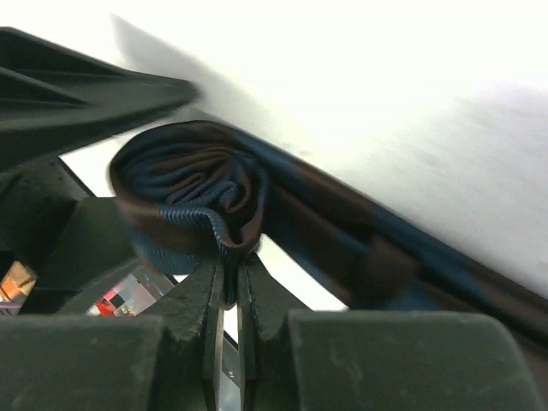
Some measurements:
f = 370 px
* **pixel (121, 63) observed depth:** 176 mm
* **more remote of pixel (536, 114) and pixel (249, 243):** pixel (249, 243)
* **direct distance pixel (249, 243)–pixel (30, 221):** 115 mm
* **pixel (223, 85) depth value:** 134 mm
